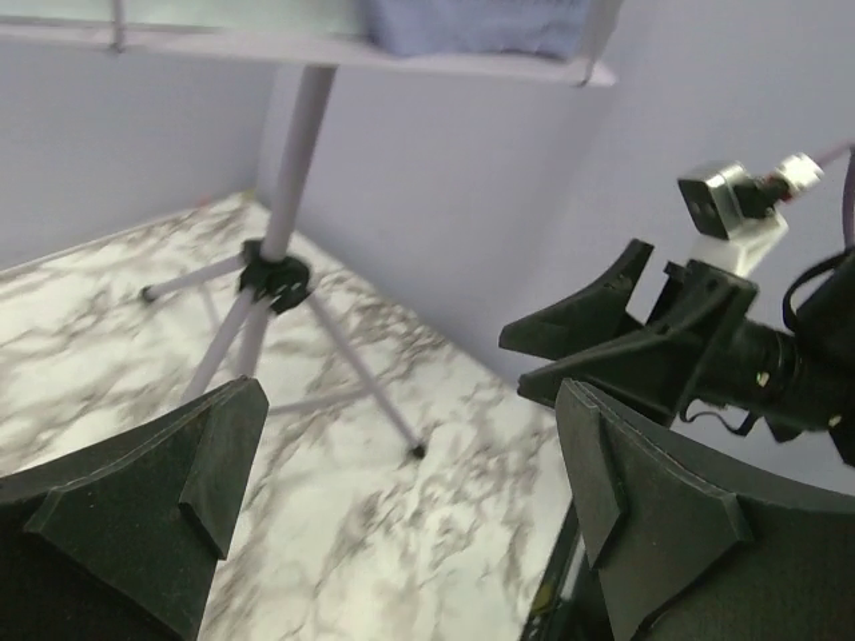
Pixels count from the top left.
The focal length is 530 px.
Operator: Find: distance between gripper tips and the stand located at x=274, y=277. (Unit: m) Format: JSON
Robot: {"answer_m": 0.289}
